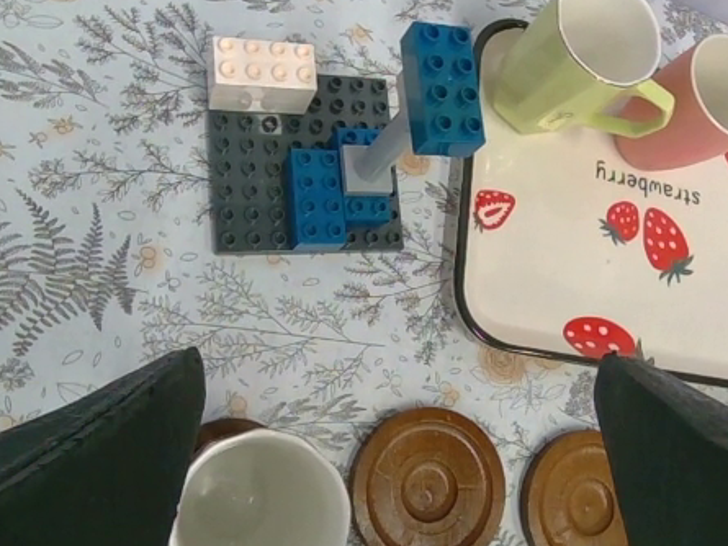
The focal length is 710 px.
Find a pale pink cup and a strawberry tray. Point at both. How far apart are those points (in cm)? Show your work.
Pale pink cup: at (715, 80), depth: about 53.9 cm
Strawberry tray: at (624, 260), depth: about 57.0 cm
Difference across the image: about 15.1 cm
Depth difference = 57.0 - 53.9 = 3.1 cm
Distance = sqrt(difference across the image^2 + depth difference^2) = sqrt(15.1^2 + 3.1^2) = 15.4 cm
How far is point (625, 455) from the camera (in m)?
0.131
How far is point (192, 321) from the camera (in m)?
0.440
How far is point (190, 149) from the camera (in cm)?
46.0
